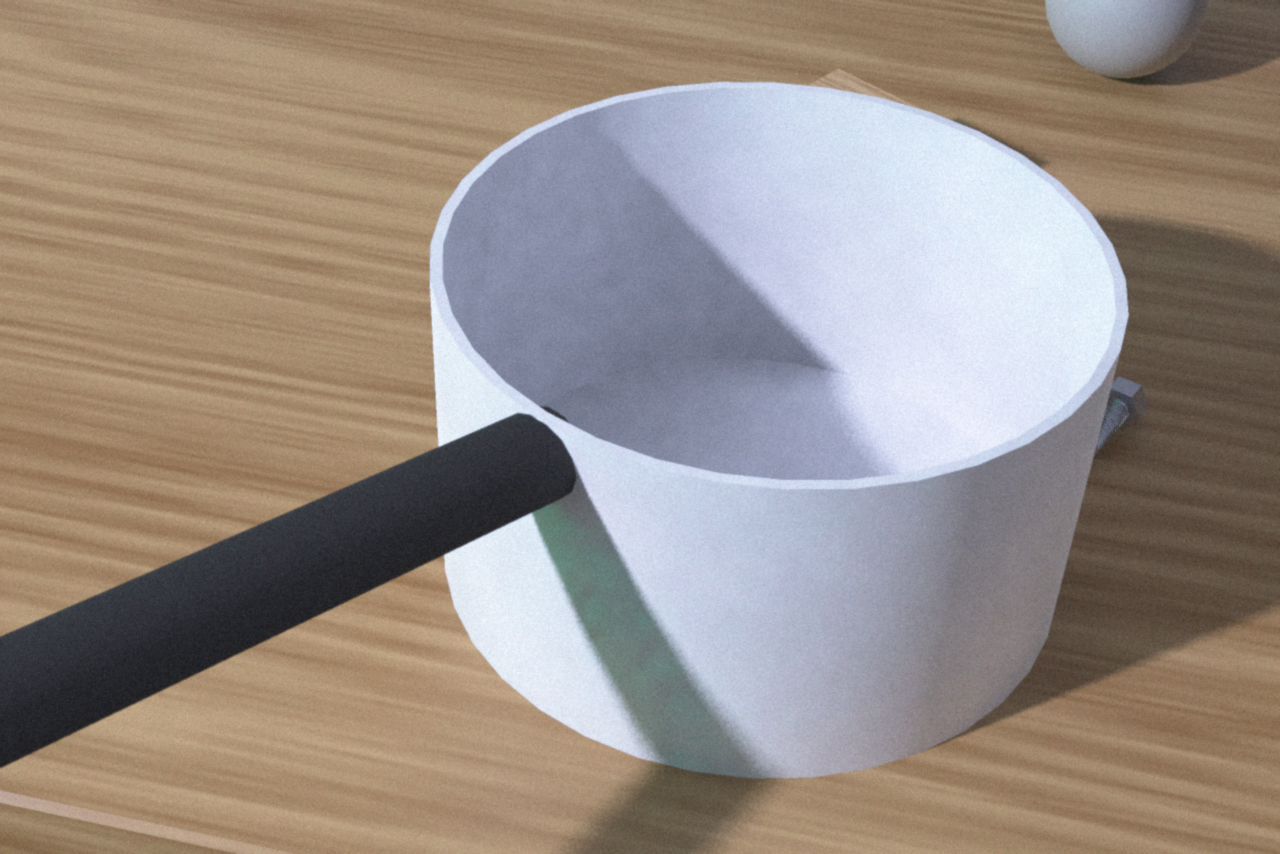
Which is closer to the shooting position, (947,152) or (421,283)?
(947,152)

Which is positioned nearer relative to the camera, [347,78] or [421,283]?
[421,283]

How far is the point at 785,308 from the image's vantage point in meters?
0.67

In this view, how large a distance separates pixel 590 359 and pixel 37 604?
0.559 ft

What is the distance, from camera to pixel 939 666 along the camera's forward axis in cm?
54.5

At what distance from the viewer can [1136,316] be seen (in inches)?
27.95

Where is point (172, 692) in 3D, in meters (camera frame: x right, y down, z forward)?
(-0.116, 0.066, 0.570)

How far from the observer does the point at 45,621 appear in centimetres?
42.1

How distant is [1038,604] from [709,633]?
0.303 feet

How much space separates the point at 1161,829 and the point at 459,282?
22.0 centimetres

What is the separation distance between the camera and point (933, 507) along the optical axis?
19.91 inches

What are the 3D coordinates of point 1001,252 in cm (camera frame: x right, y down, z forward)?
(9.7, -4.7, 61.7)

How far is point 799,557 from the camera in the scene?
1.664ft

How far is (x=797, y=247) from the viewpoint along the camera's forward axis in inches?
25.70

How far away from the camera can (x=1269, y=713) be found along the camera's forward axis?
0.58m

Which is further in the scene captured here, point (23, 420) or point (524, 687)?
point (23, 420)

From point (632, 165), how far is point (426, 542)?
0.18m

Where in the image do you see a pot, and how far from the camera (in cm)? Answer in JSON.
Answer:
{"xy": [718, 353], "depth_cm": 67.7}
